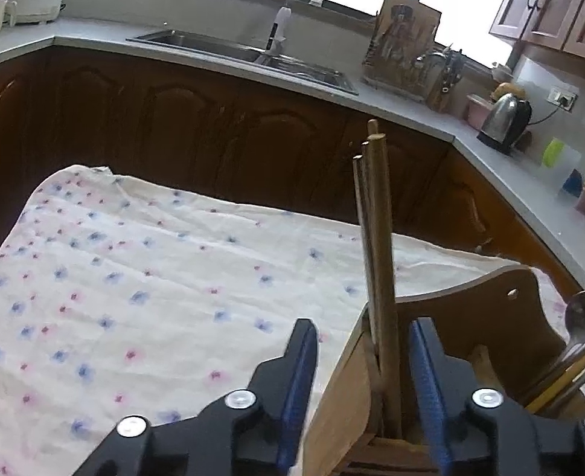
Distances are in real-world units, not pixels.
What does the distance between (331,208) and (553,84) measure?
130.2 centimetres

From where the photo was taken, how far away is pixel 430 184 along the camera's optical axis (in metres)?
1.214

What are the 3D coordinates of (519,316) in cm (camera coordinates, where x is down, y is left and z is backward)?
(4.2, -11.7, -16.8)

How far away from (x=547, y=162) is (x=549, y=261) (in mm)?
729

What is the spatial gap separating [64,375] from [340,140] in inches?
40.63

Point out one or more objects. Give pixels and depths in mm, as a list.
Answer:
- chopsticks [381,255]: 114 mm
- table [116,281]: 321 mm
- wooden utensil holder [387,454]: 139 mm

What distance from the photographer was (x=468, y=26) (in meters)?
1.573

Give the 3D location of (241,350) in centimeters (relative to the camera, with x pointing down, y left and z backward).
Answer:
(9.3, 4.4, -30.4)

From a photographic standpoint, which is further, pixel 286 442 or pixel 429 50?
pixel 429 50

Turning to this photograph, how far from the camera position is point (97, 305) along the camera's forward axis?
29.1cm

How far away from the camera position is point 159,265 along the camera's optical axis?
1.166 feet

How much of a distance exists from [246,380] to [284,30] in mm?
1394

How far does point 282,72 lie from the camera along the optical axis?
107.6 centimetres

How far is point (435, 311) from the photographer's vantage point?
170mm

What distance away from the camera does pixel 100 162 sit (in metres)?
1.115

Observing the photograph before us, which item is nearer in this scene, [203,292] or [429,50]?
[203,292]

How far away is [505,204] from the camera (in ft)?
2.657

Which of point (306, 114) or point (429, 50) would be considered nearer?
point (306, 114)
